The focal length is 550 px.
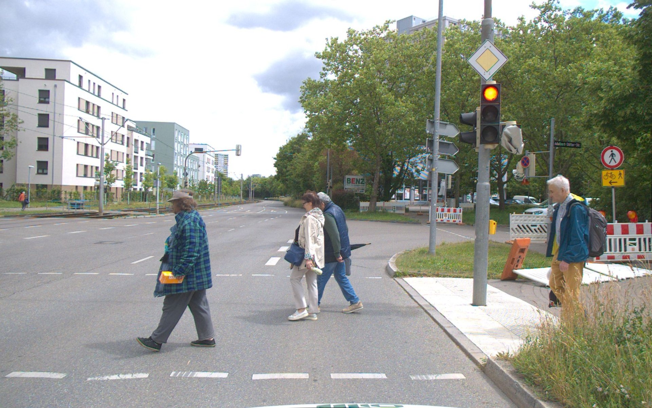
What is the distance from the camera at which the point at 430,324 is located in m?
6.97

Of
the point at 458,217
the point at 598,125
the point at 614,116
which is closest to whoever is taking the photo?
the point at 614,116

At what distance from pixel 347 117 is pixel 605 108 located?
29.5m

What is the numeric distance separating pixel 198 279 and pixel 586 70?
18.7 meters

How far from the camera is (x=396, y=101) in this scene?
4403 cm

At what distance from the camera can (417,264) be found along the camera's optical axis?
11971 mm

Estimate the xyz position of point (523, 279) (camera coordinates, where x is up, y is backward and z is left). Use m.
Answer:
(-1.49, -10.84, -3.81)

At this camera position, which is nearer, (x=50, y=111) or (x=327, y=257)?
(x=327, y=257)

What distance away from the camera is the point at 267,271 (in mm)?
11391

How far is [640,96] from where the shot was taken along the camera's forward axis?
630 inches

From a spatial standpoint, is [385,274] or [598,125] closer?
[385,274]

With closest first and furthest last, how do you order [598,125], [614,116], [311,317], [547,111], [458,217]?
[311,317]
[614,116]
[598,125]
[547,111]
[458,217]

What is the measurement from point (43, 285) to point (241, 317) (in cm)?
447

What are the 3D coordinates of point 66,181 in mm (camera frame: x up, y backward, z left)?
(2406, -70909, 34324)

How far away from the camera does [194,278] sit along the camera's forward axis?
5.41 meters

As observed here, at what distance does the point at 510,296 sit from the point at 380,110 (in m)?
38.9

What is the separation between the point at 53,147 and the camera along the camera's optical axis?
70.0 meters

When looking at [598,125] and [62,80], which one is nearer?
[598,125]

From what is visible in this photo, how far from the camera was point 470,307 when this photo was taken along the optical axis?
7683 millimetres

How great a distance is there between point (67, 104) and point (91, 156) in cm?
1055

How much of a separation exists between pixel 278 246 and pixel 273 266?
464 cm

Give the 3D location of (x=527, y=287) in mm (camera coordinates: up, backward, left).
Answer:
(-1491, -9895, -3548)

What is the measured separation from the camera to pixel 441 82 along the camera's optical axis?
14.0m
